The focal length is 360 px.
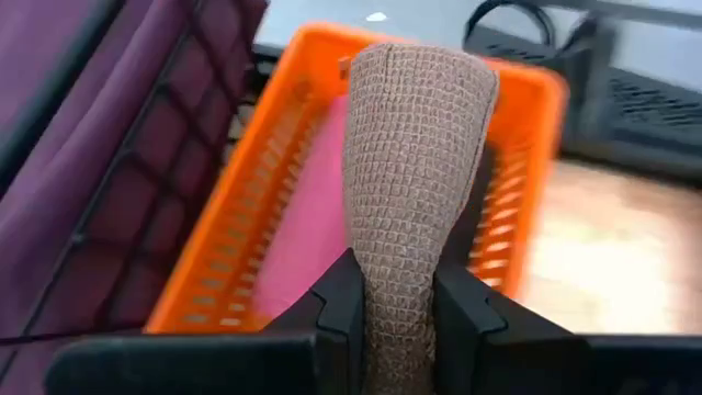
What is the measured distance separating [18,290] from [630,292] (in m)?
0.23

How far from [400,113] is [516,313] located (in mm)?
53

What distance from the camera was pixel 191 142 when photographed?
15.0cm

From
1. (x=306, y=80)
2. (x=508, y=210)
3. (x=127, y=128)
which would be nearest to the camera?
(x=127, y=128)

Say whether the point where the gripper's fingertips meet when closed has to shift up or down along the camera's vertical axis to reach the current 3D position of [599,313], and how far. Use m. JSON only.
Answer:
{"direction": "down", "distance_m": 0.033}

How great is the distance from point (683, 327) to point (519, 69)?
0.14 meters

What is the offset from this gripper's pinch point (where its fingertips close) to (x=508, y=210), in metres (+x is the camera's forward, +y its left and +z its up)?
(0.034, -0.052, 0.014)

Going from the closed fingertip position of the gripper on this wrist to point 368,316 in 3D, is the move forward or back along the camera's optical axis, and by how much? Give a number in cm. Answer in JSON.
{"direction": "back", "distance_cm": 2.5}

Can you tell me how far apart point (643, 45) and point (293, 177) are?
0.21 metres

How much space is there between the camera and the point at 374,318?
3.28 inches

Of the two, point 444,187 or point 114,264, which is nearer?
point 444,187

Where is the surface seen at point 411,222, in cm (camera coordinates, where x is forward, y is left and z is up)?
(8.5, -1.4, -0.5)

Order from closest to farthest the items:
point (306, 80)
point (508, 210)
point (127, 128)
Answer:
point (127, 128) < point (508, 210) < point (306, 80)

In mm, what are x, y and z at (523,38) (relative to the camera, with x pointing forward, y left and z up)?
(200, -97, 91)

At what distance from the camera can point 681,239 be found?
0.557 ft

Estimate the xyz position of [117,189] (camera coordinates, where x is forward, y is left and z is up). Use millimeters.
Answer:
(121, 80, 4)

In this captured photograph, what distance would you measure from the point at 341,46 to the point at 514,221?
103 mm

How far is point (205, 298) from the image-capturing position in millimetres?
146

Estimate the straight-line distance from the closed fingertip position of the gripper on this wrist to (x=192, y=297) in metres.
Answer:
0.08

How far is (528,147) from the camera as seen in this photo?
14.7 cm

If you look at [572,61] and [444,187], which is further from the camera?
[572,61]

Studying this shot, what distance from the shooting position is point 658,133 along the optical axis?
0.17m

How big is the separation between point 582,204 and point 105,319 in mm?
219

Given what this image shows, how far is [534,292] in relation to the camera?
167 mm

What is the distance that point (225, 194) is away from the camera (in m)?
0.14

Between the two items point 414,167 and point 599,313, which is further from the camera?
point 599,313

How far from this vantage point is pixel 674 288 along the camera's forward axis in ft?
0.53
